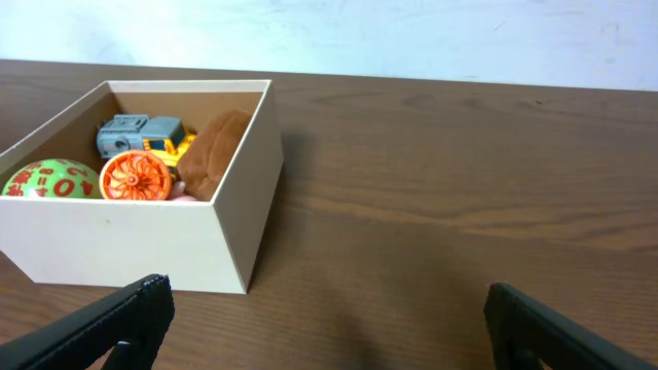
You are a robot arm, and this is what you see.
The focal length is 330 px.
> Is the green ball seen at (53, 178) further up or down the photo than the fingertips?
Up
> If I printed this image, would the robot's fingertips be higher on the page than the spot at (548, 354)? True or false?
True
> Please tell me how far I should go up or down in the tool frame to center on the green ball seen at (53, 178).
Down by 0.025 m
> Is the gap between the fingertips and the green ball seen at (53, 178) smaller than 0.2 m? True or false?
False
